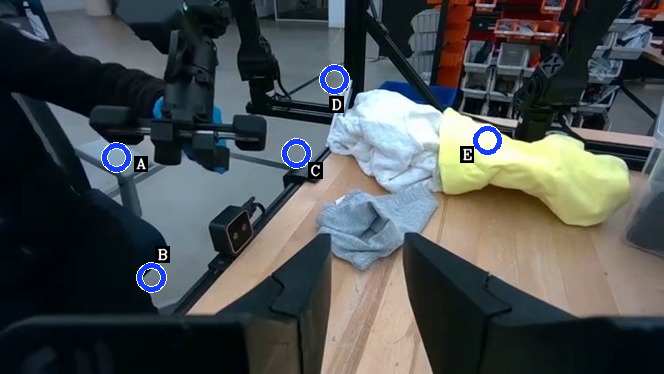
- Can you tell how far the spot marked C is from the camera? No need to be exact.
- around 2458 mm
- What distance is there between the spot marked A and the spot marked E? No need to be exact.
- around 931 mm
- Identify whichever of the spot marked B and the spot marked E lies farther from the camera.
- the spot marked B
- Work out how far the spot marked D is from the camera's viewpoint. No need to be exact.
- around 3826 mm
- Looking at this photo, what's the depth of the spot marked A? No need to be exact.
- around 922 mm
